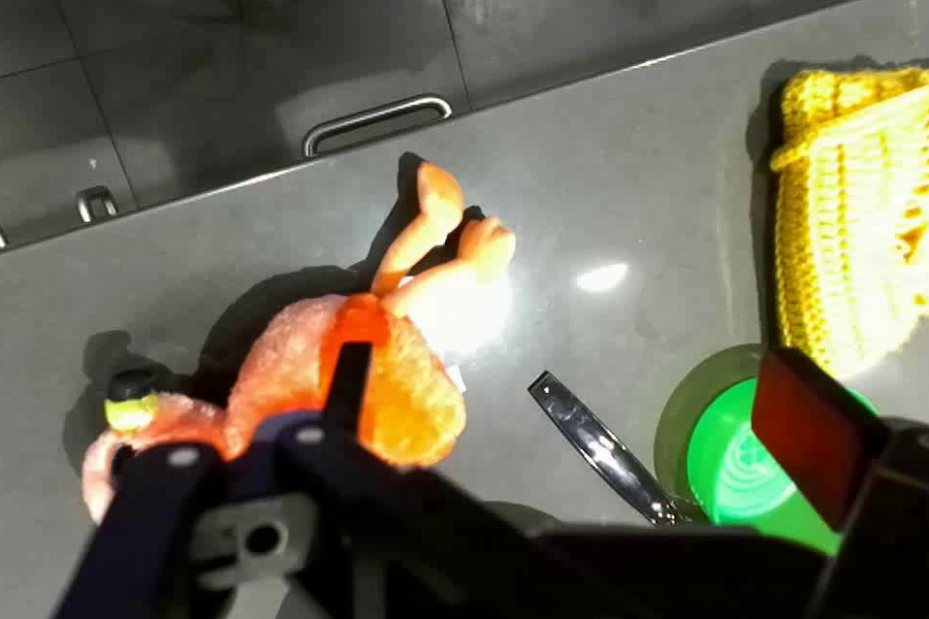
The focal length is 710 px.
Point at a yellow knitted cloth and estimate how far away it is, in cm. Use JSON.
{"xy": [896, 248], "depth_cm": 40.4}
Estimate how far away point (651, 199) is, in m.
0.40
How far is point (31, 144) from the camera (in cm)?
112.8
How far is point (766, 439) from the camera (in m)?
0.16
